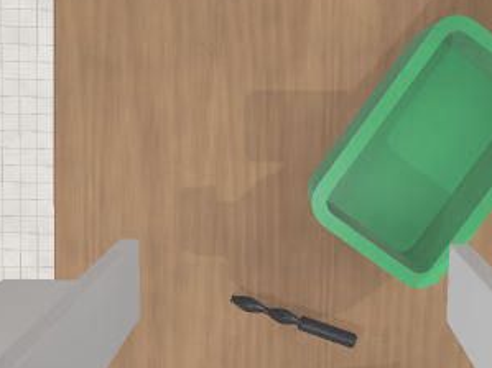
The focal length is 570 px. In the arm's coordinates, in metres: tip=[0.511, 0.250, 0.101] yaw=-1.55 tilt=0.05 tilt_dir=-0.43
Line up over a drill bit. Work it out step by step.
Drill bit: at (301, 321)
Where the gripper would land: (289, 187)
Offset right in the image ~ 0.008 m
Offset up in the image ~ -0.075 m
Image right, in the arm's axes = (cos(yaw), sin(yaw)) = (cos(-1.55), sin(-1.55)) = (0.021, -1.000)
Image up, in the arm's axes = (-sin(yaw), cos(yaw)) = (1.000, 0.021)
Move = offset right * image right + offset up * image up = 0.008 * (0.021, -1.000) + (-0.075) * (1.000, 0.021) = (-0.075, -0.010) m
Goal = tip + move = (0.511, 0.250) + (-0.075, -0.010) = (0.436, 0.240) m
Distance to move = sqrt((-0.075)**2 + (-0.010)**2) = 0.076 m
Lined up before moving (within 0.02 m)? 0.076 >= 0.02, so no
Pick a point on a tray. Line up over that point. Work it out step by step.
Tray: at (435, 148)
Where the gripper would land: (289, 187)
Offset right in the image ~ 0.083 m
Offset up in the image ~ 0.024 m
Image right, in the arm's axes = (cos(yaw), sin(yaw)) = (cos(-1.55), sin(-1.55)) = (0.021, -1.000)
Image up, in the arm's axes = (-sin(yaw), cos(yaw)) = (1.000, 0.021)
Move = offset right * image right + offset up * image up = 0.083 * (0.021, -1.000) + 0.024 * (1.000, 0.021) = (0.026, -0.082) m
Goal = tip + move = (0.511, 0.250) + (0.026, -0.082) = (0.537, 0.168) m
Distance to move = sqrt(0.026**2 + (-0.082)**2) = 0.086 m
Lined up before moving (within 0.02 m)? 0.086 >= 0.02, so no
